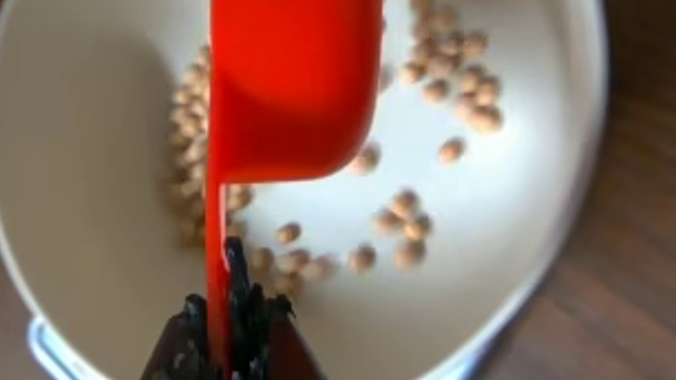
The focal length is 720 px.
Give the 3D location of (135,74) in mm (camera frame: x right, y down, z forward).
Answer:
(-70, -40, 240)

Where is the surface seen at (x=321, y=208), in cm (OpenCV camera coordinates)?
(-0.6, 0.5, 22.8)

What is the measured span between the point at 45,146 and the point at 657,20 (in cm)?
19.8

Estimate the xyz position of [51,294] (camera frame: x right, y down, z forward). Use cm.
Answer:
(-8.0, 3.0, 19.4)

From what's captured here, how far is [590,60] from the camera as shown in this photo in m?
0.15

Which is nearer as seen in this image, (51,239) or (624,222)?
(51,239)

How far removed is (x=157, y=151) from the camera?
0.795 feet

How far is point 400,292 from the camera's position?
8.50 inches

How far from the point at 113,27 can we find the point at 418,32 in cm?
10.0

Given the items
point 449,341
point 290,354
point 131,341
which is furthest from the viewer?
point 131,341

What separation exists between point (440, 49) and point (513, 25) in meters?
0.02

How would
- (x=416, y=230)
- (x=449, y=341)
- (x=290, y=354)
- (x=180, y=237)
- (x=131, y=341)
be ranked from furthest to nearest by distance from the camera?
(x=180, y=237) > (x=416, y=230) > (x=131, y=341) > (x=449, y=341) > (x=290, y=354)

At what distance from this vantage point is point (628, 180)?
0.796 feet

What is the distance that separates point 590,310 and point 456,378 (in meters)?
0.05

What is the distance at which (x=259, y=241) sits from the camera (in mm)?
233

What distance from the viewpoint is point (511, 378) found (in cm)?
24.9

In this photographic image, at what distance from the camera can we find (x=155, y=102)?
243mm

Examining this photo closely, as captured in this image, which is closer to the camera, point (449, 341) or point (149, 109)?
point (449, 341)

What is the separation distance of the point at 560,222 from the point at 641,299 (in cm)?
10.6

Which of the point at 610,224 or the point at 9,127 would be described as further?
the point at 610,224

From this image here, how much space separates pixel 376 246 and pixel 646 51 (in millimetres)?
107

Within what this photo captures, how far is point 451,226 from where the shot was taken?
215mm

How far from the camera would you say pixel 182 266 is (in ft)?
0.76
